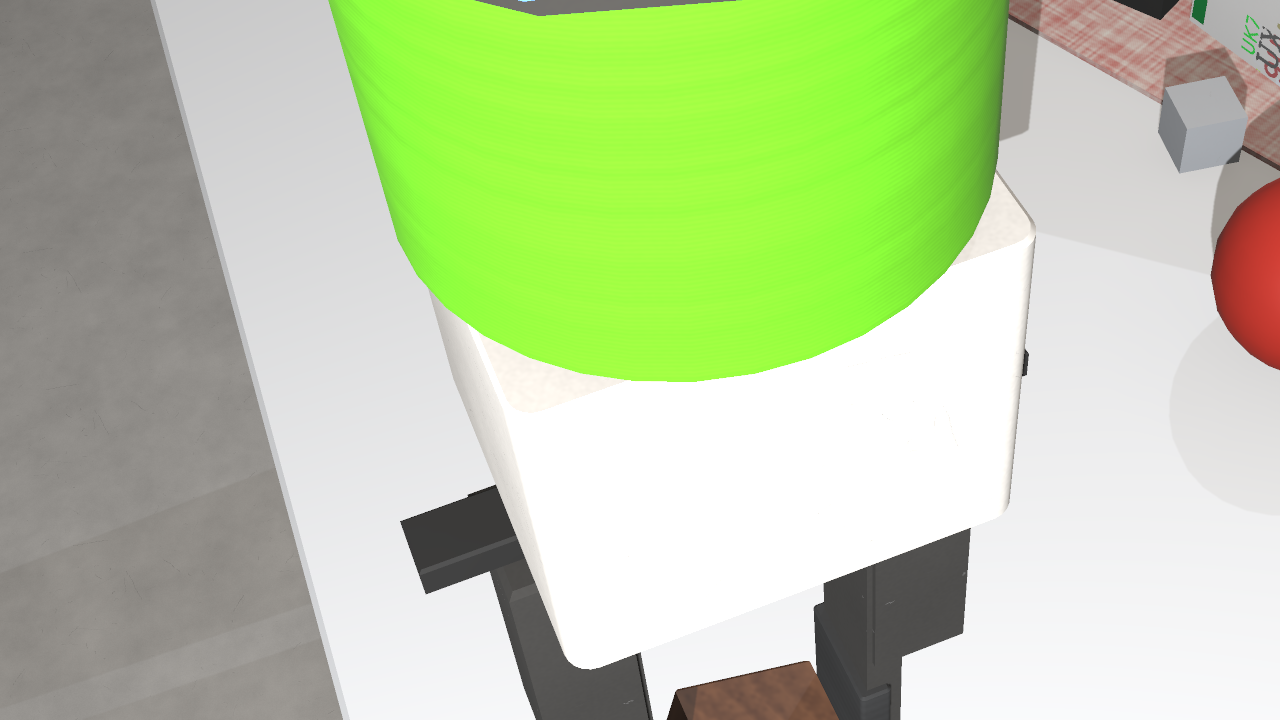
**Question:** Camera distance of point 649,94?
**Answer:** around 170 mm

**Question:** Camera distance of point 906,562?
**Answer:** around 297 mm

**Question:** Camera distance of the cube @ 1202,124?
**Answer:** around 605 mm

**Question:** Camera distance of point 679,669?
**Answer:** around 523 mm

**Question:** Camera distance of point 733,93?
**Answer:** around 171 mm

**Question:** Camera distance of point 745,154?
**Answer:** around 177 mm

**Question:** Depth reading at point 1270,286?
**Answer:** around 532 mm

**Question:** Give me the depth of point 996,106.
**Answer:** around 204 mm

